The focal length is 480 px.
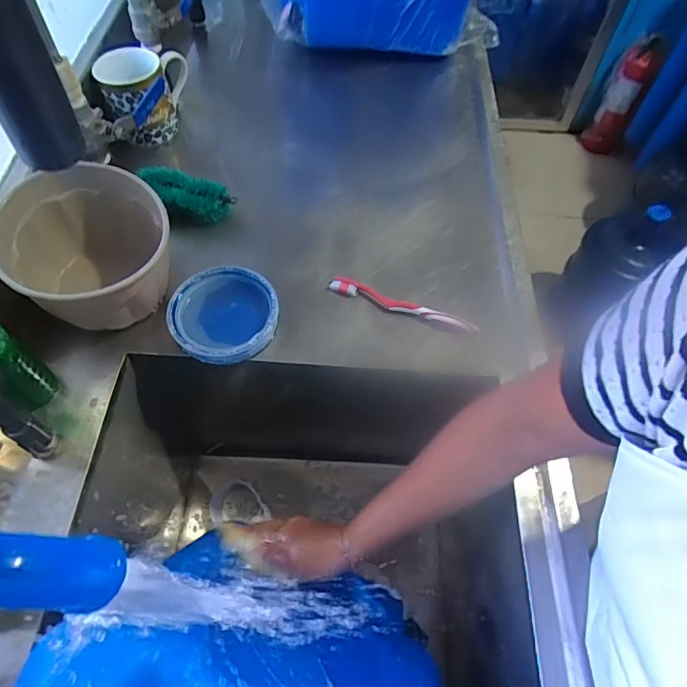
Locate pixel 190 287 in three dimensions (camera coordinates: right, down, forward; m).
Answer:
(-0.182, -0.067, 0.566)

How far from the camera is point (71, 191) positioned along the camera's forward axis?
54.1 cm

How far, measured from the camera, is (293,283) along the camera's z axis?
2.010 feet

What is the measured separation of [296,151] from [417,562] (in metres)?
0.78

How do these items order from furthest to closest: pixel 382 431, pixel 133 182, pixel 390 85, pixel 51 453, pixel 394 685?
pixel 390 85 > pixel 382 431 > pixel 133 182 > pixel 51 453 > pixel 394 685

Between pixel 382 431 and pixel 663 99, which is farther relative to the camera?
pixel 663 99

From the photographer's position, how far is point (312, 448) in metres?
0.84

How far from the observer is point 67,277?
56.9cm

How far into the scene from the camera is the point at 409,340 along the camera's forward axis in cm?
56.9

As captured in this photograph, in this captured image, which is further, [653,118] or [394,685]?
[653,118]

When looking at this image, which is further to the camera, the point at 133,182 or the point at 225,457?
the point at 225,457

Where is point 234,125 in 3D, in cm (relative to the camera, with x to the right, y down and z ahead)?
(-21.5, -42.7, 93.5)

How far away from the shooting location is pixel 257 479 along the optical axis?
845 mm

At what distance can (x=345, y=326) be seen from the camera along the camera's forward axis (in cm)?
57.2

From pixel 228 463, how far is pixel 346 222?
47.0cm

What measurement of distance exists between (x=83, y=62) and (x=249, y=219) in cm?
35.1

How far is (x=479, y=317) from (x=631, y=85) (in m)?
2.29

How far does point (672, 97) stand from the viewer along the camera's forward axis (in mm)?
2039

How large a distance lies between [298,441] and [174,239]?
391 millimetres

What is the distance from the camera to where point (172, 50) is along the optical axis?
690 millimetres

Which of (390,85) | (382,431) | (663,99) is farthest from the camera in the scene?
(663,99)

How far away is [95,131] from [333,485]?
2.070 ft

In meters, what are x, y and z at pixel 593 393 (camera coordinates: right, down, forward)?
(0.162, 0.032, 0.309)
